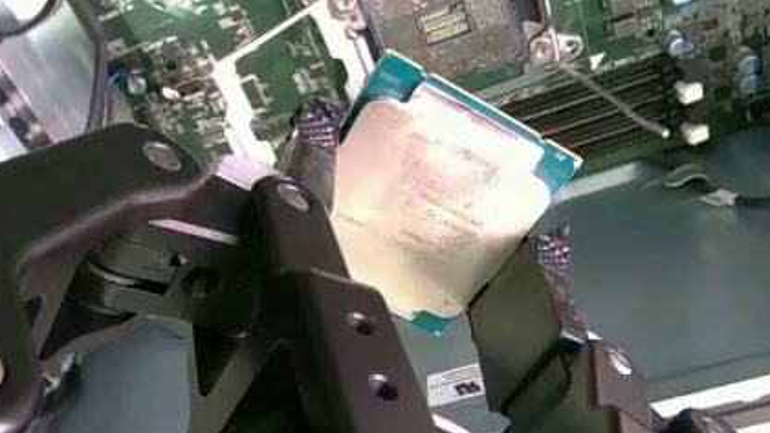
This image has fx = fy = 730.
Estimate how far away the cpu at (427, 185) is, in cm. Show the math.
Physical size: about 4.4 cm
Opposite edges: (347, 119), (511, 254)
Size in the image = sqrt((511 - 347)^2 + (254 - 119)^2) = 212 px
Depth = focal length * physical size / size in the image = 730 * 4.4 / 212 = 15.2 cm
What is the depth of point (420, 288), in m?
0.154
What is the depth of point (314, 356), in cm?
8.0
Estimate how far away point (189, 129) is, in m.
0.331
